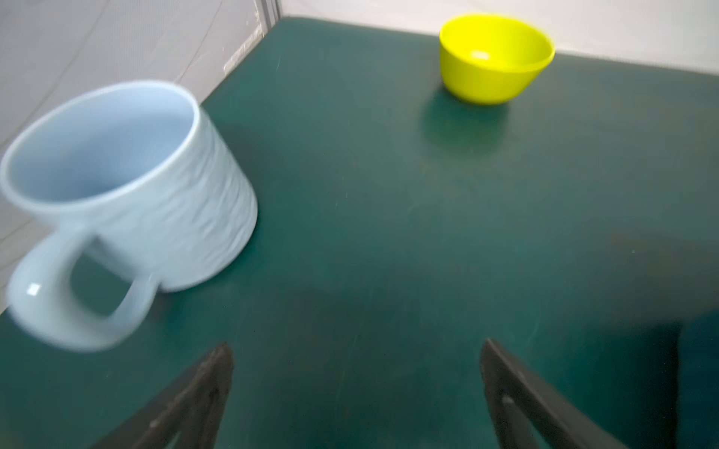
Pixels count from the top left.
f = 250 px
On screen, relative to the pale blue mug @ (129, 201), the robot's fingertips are lower.
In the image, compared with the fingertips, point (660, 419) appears lower.
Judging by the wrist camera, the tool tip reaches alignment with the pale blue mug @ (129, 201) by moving up.
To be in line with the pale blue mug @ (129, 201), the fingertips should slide 10.1 centimeters to the left.
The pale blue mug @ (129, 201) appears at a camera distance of 11.1 centimeters.
